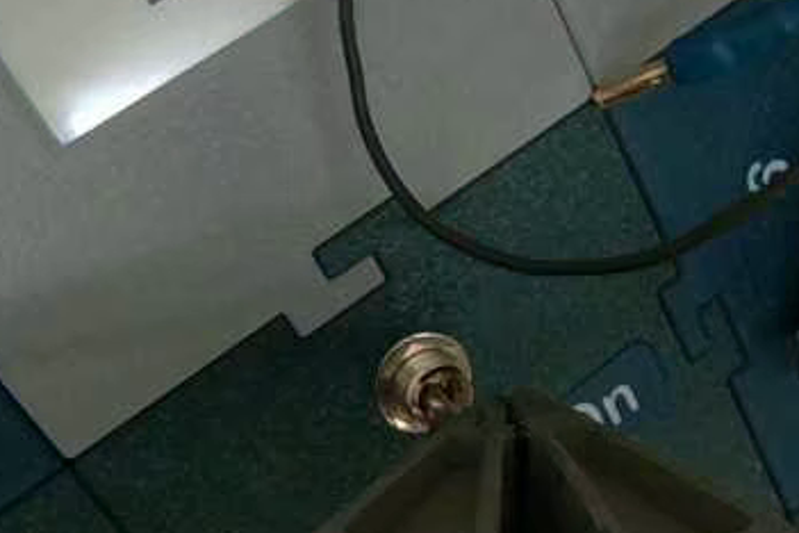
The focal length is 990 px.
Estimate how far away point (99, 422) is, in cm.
14.5
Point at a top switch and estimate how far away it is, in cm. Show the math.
Location: (424, 381)
Opposite edges: (376, 383), (472, 383)
Size in pixels = 472 - 376 = 96 px
Physical size: about 1.6 cm
Depth = focal length * physical size / size in pixels = 990 * 1.6 / 96 = 16.5 cm
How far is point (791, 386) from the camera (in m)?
0.200
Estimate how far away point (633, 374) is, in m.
0.183
